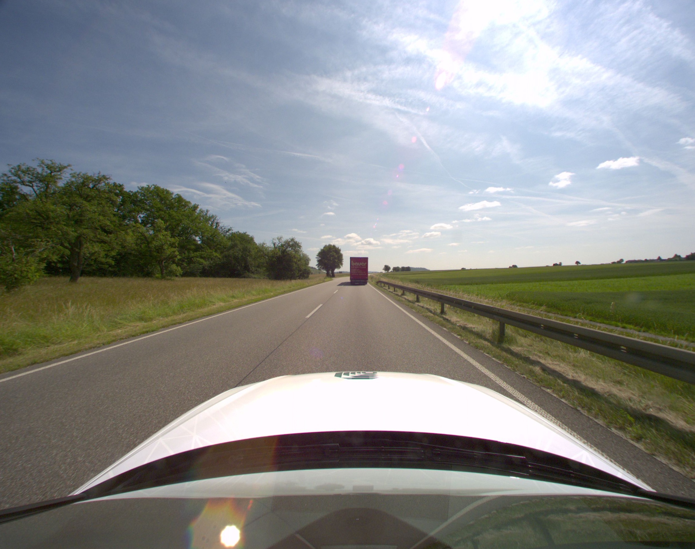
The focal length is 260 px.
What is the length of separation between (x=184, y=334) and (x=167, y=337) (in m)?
0.36

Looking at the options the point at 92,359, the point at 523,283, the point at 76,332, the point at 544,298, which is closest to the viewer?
the point at 92,359

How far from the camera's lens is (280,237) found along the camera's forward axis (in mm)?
45676

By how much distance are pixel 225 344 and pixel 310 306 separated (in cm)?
660

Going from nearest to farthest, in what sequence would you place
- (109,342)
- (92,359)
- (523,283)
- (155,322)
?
(92,359), (109,342), (155,322), (523,283)

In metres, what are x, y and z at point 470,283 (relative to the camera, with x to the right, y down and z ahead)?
(21.04, 1.90, 46.43)

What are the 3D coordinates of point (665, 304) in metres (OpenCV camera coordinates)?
(20.19, 2.04, 16.75)

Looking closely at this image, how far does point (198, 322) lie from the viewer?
901 centimetres

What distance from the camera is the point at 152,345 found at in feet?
19.6

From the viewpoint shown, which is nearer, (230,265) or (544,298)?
(544,298)

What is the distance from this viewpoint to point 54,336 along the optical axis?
6.91 meters

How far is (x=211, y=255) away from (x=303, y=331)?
2878 inches

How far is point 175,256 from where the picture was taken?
34.4 m

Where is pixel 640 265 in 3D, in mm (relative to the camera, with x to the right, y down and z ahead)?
(72625, -1869, 65586)

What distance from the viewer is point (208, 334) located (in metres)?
6.88

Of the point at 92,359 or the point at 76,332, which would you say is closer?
the point at 92,359

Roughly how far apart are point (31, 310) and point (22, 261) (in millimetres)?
9000

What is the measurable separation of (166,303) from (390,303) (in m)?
11.0

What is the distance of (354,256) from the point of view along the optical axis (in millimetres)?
35893

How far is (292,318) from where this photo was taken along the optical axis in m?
9.10

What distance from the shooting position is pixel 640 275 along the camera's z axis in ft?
148

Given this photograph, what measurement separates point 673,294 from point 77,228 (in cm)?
5031

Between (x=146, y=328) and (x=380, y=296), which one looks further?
(x=380, y=296)
